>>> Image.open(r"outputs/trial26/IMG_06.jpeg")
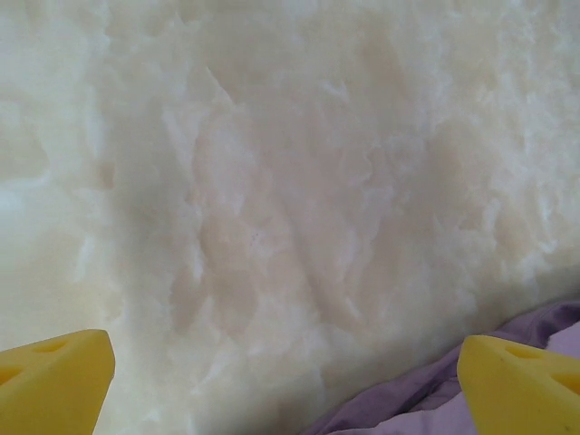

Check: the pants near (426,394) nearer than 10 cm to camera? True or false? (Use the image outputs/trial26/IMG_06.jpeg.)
False.
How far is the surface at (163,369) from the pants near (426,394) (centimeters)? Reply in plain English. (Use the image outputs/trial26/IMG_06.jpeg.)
Straight line: 14.2 cm.
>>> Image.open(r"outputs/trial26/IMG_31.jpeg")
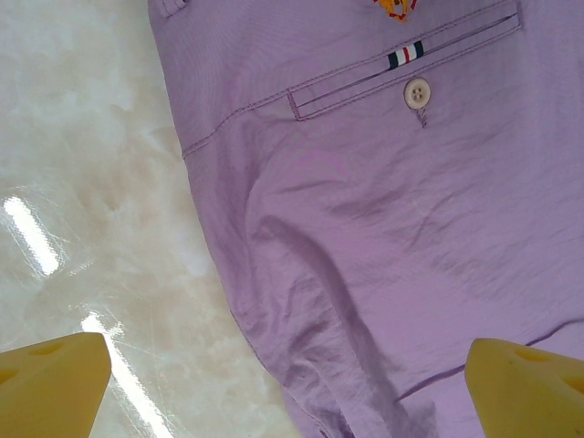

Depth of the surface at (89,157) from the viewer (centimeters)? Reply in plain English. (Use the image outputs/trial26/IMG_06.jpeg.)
14.7 cm from the camera.
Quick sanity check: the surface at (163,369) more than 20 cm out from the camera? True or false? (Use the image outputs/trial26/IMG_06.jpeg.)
False.
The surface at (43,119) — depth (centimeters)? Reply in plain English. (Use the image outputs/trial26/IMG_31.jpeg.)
16.4 cm from the camera.
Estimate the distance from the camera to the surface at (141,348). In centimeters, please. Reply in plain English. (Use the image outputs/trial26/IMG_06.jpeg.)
Somewhere near 15.1 cm.
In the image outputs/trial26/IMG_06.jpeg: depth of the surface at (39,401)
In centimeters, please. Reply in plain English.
The surface at (39,401) sits about 6.8 cm away.
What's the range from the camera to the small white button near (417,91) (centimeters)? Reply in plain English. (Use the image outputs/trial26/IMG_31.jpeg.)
About 19.0 cm from the camera.
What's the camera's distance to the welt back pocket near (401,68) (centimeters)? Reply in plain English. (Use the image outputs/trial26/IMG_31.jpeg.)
18.6 cm, roughly.
